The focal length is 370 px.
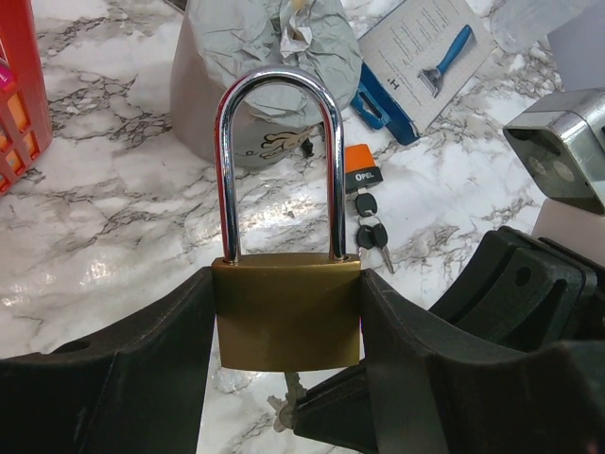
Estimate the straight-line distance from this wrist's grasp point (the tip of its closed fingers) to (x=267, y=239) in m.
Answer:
0.185

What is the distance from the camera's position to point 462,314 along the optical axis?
0.153 metres

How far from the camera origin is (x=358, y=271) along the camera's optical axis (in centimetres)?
13.9

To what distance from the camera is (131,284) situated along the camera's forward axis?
0.929 feet

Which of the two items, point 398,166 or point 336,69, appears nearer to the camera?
point 336,69

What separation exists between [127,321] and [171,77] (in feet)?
0.813

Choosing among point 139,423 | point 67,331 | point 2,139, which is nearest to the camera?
point 139,423

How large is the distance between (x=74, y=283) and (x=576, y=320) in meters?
0.297

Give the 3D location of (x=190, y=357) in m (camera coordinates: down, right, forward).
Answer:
(0.037, -0.033, 0.108)

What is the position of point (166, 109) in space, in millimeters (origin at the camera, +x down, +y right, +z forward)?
(-104, -117, 312)

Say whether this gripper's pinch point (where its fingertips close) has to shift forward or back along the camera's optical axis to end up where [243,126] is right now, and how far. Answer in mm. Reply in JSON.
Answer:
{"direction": "forward", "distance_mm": 86}

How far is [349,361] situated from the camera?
14.5 centimetres

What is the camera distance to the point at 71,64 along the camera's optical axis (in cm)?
28.7

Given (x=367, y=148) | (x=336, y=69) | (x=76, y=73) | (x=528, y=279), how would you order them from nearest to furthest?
(x=528, y=279) → (x=336, y=69) → (x=76, y=73) → (x=367, y=148)

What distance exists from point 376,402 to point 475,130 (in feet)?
1.440

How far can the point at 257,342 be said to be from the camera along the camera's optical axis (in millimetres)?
142

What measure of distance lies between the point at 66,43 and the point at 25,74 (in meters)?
0.146

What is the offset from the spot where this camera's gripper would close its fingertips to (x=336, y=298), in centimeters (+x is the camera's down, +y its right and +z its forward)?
(0.6, 1.8, -1.0)

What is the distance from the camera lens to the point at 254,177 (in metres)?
0.336

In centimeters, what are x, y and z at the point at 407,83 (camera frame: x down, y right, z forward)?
(-15.3, 10.7, 38.2)

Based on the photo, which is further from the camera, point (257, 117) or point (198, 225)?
point (198, 225)

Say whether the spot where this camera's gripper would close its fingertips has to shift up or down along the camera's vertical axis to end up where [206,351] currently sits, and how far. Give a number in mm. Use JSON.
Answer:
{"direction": "down", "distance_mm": 22}

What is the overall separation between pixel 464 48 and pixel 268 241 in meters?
0.324

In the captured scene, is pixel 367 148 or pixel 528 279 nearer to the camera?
pixel 528 279

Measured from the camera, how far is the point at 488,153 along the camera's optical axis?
0.465 meters

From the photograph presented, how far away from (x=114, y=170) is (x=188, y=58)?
117 mm

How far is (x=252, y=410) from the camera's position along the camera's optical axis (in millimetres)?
306
